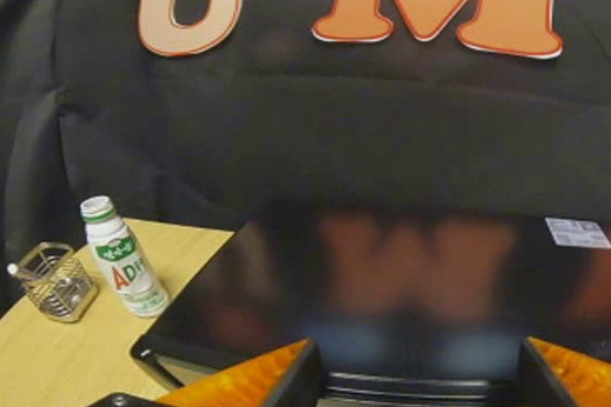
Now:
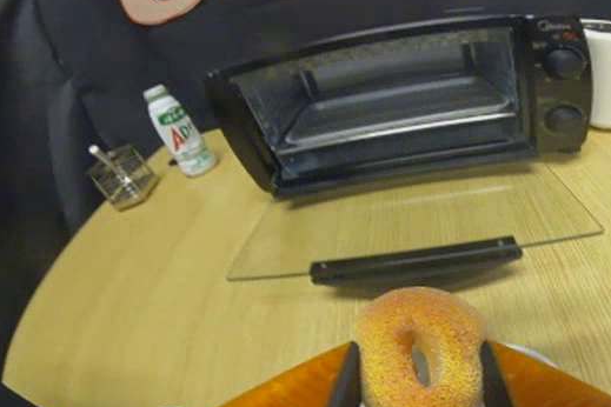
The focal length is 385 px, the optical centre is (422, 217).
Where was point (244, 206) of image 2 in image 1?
out of view
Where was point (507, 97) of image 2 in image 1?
out of view
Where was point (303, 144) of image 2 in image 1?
out of view
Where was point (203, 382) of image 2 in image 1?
out of view
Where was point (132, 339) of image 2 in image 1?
out of view
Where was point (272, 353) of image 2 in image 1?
out of view
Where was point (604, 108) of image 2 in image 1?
out of view
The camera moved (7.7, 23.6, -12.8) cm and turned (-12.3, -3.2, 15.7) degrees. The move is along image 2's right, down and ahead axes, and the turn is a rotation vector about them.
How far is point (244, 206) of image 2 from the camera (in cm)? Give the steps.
Same point in image 1: out of view, so can't triangulate
Depth ≈ 42.7 cm
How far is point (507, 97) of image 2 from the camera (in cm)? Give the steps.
Same point in image 1: out of view, so can't triangulate
Depth ≈ 36.9 cm
